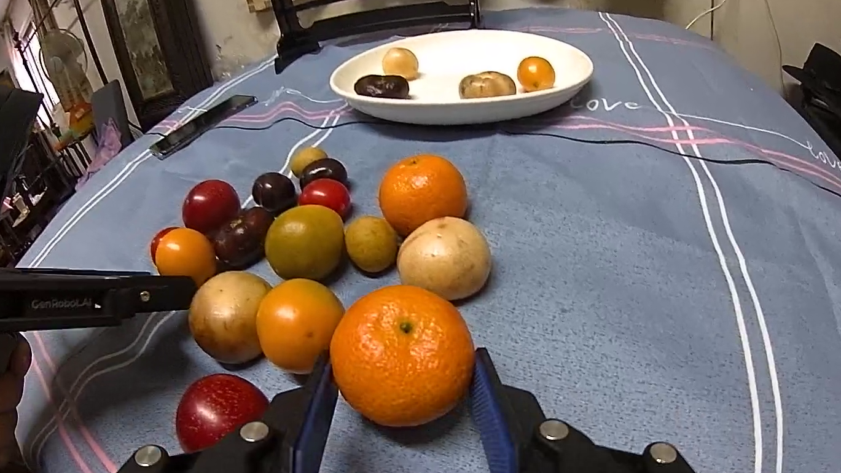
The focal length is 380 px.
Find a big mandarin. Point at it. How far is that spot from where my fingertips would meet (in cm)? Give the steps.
Where the fingertips would meet: pixel (409, 367), depth ~ 12.9 cm
Big mandarin: pixel (402, 354), depth ~ 10.1 cm
Forward = object depth - fingertip depth = 10.1 - 12.9 = -2.8 cm
Right of the fingertips ~ -0.2 cm
Down from the fingertips ~ -1.2 cm
Straight-line distance = sqrt(forward**2 + right**2 + down**2) = sqrt((-2.8)**2 + (-0.2)**2 + (-1.2)**2) = 3.1 cm
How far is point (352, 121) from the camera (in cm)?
32.7
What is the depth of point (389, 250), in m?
0.180
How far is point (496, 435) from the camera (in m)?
0.081
